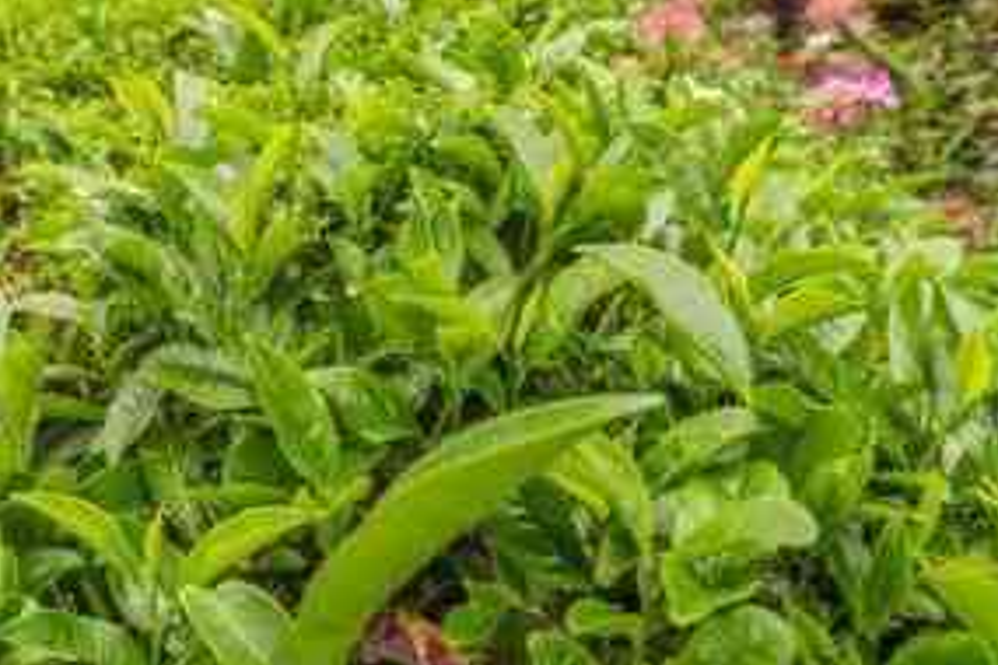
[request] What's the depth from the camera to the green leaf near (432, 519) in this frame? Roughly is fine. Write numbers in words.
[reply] two hundred ninety-two millimetres
